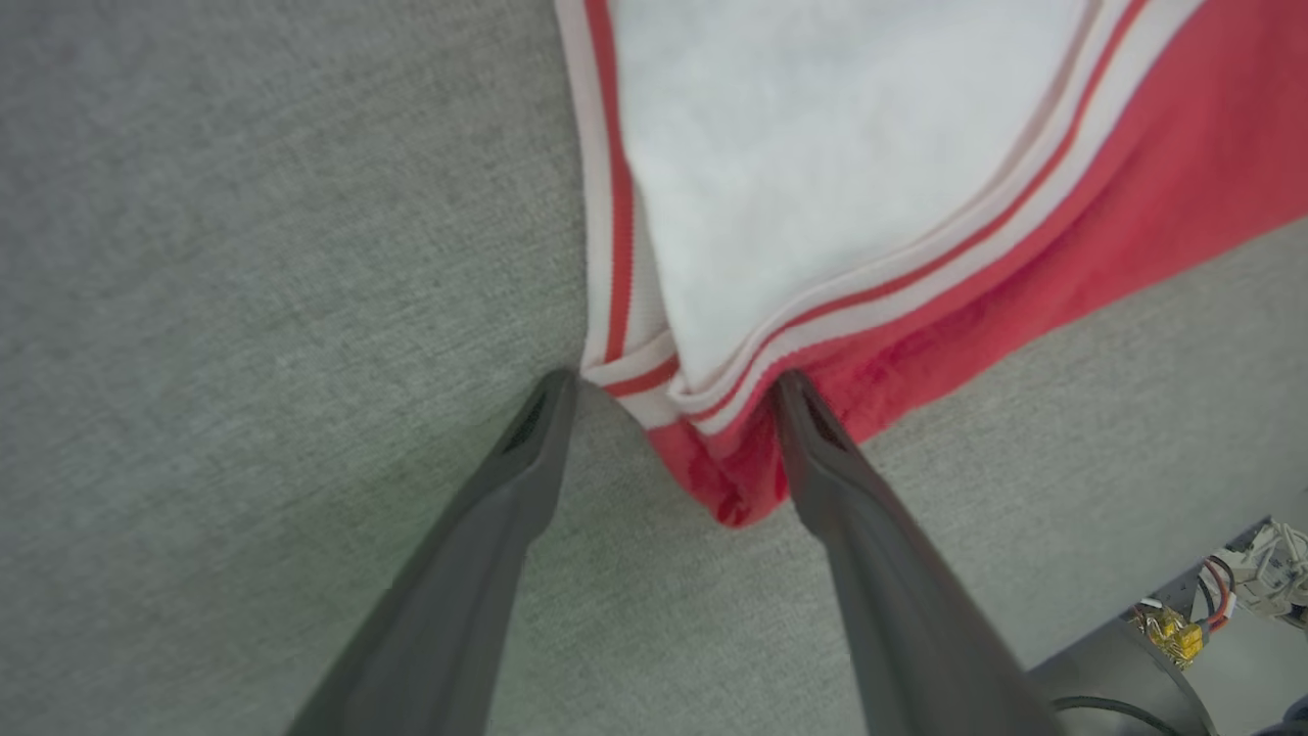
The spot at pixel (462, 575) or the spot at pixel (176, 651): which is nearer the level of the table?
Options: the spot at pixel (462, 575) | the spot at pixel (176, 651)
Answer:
the spot at pixel (176, 651)
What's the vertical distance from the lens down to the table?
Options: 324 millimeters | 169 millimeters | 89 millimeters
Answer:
89 millimeters
